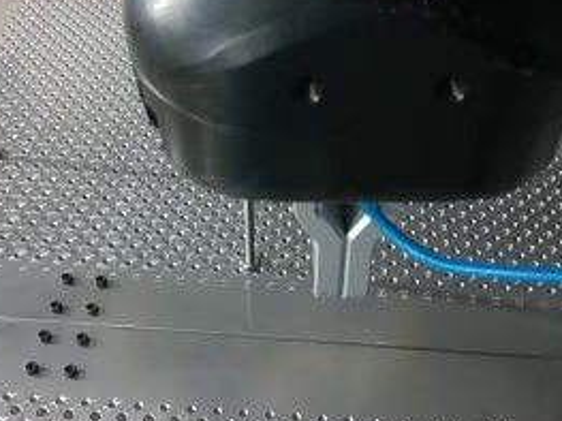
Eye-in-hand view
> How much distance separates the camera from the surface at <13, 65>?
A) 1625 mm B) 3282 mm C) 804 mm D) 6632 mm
C
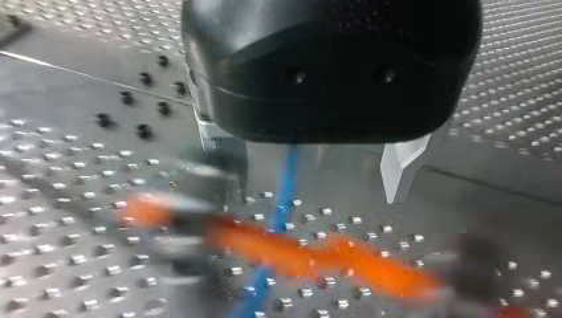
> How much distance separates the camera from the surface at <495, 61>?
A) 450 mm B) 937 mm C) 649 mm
A
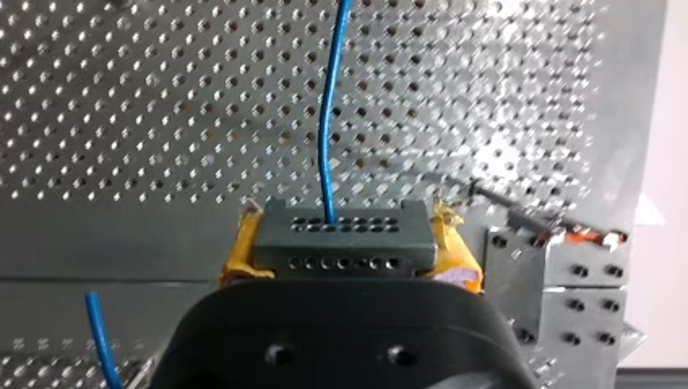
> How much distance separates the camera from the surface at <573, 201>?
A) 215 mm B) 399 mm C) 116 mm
B
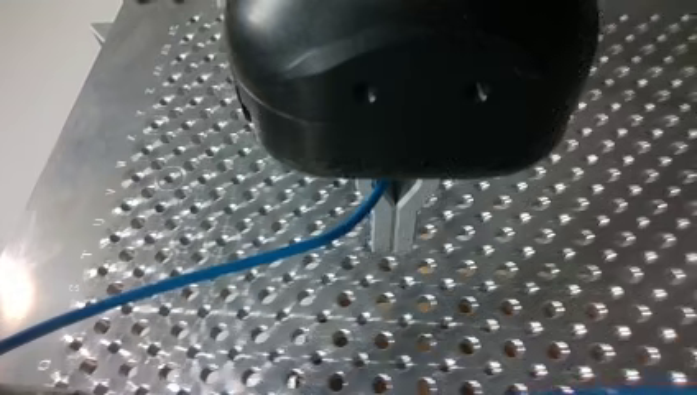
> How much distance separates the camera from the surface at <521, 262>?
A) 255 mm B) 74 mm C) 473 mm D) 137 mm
A
